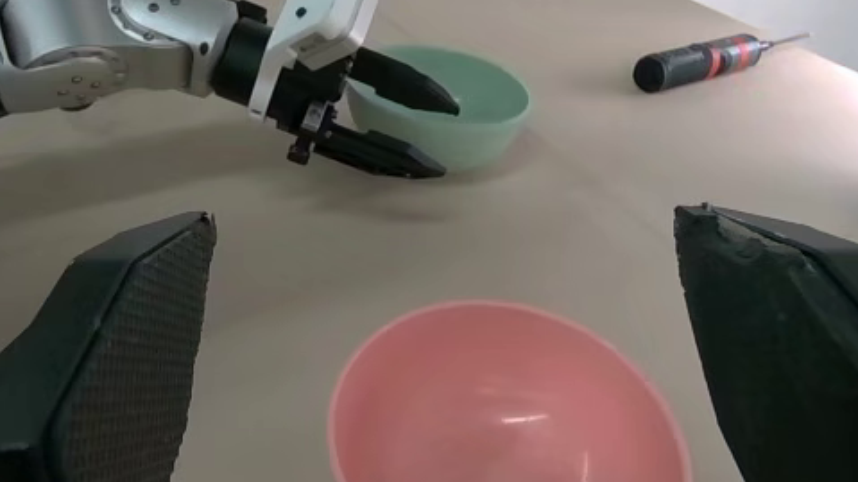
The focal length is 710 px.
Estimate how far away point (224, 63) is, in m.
0.387
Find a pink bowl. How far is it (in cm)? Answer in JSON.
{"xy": [507, 452], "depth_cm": 30.1}
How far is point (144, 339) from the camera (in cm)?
7.5
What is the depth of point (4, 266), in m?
0.368
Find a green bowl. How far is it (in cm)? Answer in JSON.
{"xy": [464, 142], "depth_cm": 45.3}
